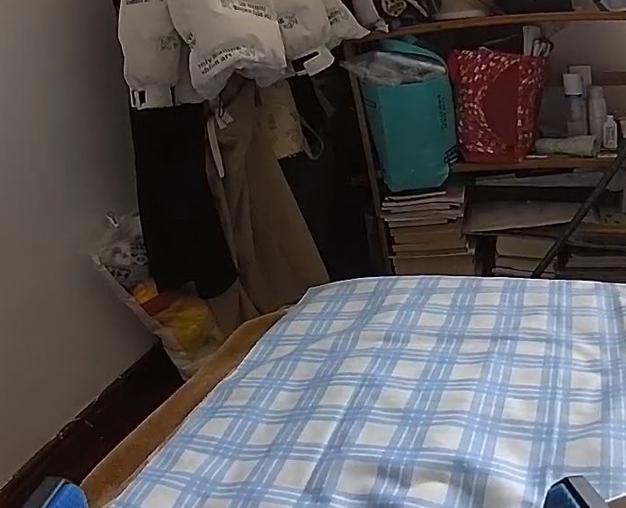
Compare the depth of the spot at pixel (80,400) and the spot at pixel (322,320); which is closer to the camera?
A) the spot at pixel (80,400)
B) the spot at pixel (322,320)
B)
What depth would a depth sensor at the camera report for the spot at pixel (311,364)?
A) 6.0 ft
B) 1.9 ft
C) 10.5 ft
D) 3.4 ft
B)
At what distance from the camera does the spot at pixel (317,170) appear?
A) 29.4 ft
B) 15.6 ft
C) 4.4 ft
D) 8.3 ft
C)
In this photo, does the spot at pixel (242,72) lie less than 2.1 ft from the point the shot was taken from?
A) No
B) Yes
A)
Judge whether the spot at pixel (320,249) lies more than 3 ft away from the camera.
A) Yes
B) No
A)
